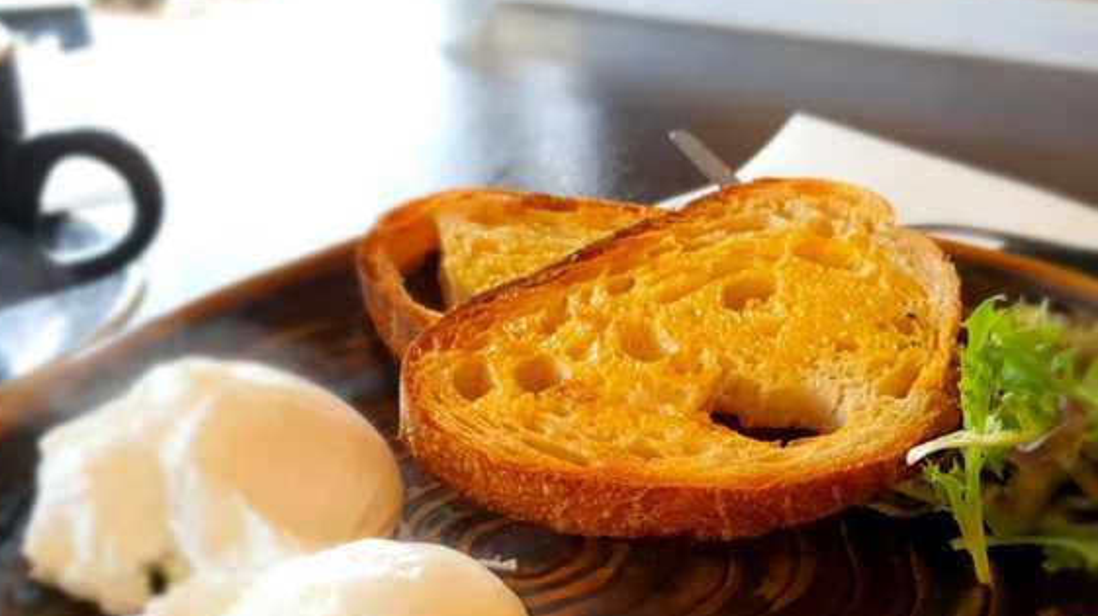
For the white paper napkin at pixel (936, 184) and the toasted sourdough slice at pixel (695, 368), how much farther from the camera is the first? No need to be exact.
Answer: Around 135 millimetres.
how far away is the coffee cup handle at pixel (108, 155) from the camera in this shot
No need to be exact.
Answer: Around 489 millimetres.
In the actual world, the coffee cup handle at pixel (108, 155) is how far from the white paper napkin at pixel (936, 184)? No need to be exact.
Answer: Around 218 millimetres.
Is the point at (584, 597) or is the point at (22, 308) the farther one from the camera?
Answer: The point at (22, 308).
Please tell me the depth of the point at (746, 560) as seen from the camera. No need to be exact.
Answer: Around 426 millimetres.
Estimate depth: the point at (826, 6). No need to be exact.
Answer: Around 762 millimetres.
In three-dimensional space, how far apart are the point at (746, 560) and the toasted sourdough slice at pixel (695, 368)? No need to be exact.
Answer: Around 53 millimetres.
